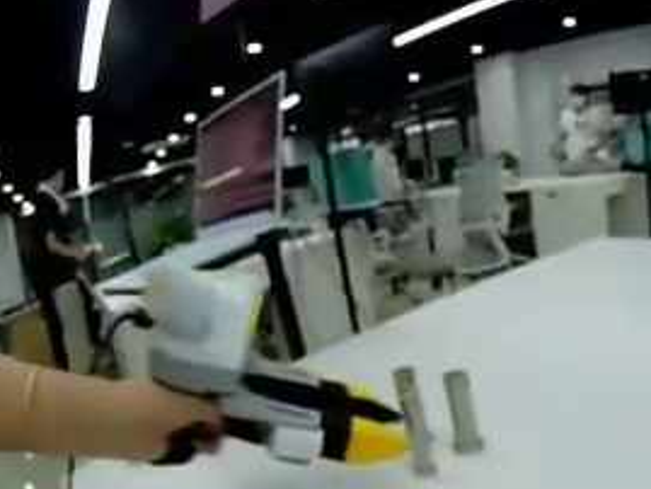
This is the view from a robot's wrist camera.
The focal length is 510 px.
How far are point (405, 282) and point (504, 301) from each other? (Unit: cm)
250.1 centimeters
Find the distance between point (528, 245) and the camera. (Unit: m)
3.807 meters
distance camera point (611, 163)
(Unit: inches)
160.0 inches
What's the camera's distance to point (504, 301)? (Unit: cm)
75.2 centimeters
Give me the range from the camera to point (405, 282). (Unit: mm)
3237 millimeters
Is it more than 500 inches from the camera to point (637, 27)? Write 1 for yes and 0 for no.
0
